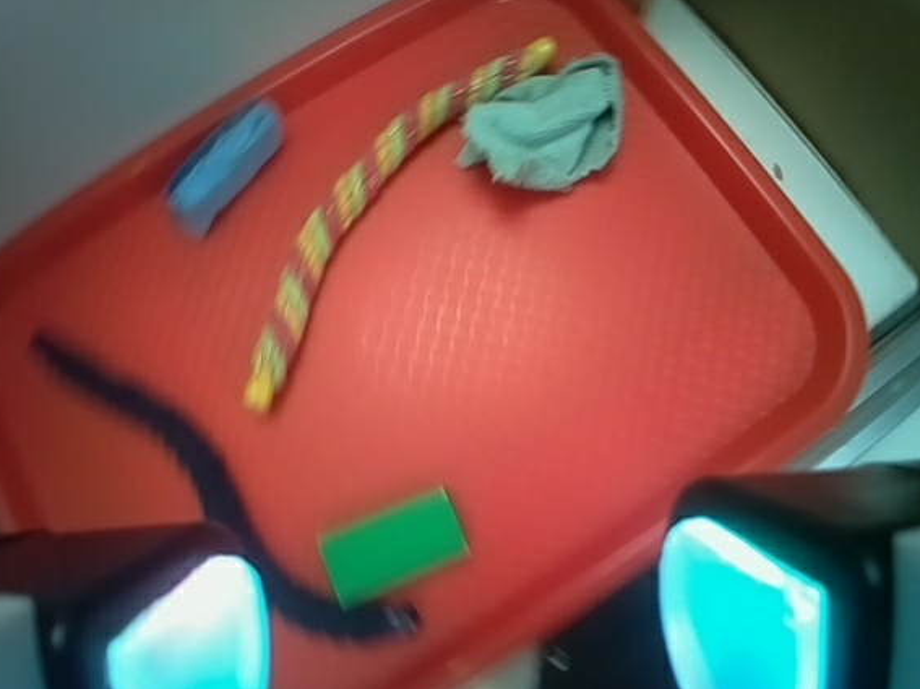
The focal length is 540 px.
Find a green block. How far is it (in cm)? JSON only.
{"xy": [409, 540], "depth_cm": 23.6}
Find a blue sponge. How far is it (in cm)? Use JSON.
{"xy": [232, 154], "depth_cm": 26.1}
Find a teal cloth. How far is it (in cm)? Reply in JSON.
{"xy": [547, 132], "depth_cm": 25.1}
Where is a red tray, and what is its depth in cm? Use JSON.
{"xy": [550, 357], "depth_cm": 25.9}
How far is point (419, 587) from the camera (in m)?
0.243
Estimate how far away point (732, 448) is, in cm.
24.7
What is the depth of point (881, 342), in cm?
26.4
